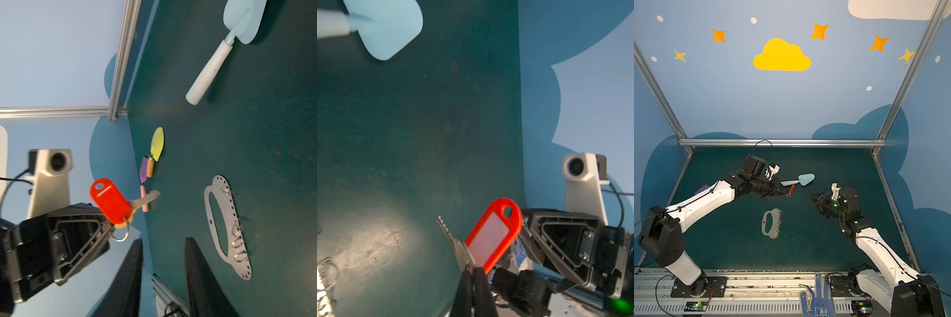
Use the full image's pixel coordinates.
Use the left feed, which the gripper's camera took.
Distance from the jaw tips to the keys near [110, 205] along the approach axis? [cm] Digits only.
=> 6.5
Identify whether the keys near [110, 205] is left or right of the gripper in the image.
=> left
